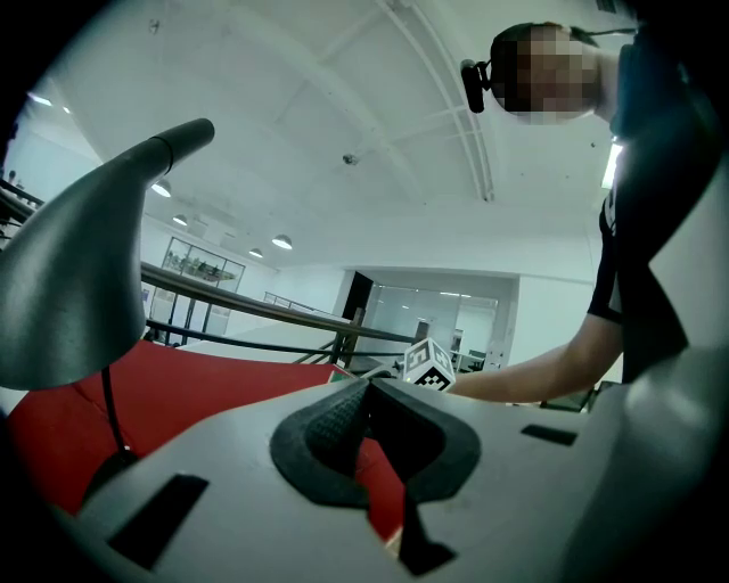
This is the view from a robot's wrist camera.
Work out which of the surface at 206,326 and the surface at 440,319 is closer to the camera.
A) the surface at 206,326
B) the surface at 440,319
B
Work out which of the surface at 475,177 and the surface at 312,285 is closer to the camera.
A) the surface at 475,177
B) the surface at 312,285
A
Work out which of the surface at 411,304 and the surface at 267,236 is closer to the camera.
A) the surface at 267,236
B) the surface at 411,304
B
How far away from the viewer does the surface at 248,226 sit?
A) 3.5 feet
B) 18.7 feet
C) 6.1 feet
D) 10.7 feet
B
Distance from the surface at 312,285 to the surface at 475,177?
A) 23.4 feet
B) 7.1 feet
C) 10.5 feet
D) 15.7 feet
D
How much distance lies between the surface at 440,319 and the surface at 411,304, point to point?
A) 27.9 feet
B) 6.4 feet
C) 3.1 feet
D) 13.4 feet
C
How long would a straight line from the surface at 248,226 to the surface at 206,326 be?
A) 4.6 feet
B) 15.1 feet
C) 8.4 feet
B
